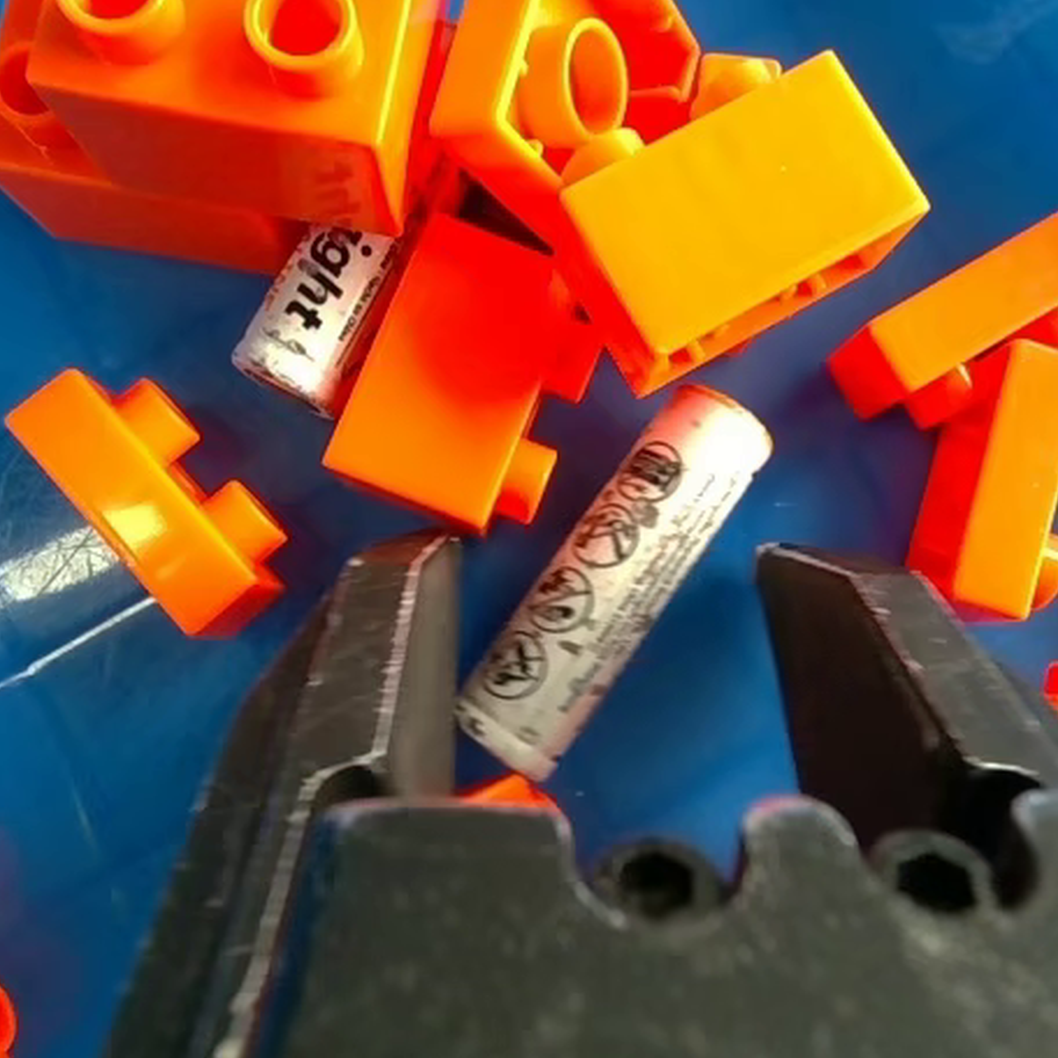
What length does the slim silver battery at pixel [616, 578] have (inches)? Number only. 1.9
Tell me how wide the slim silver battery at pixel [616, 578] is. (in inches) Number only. 0.5
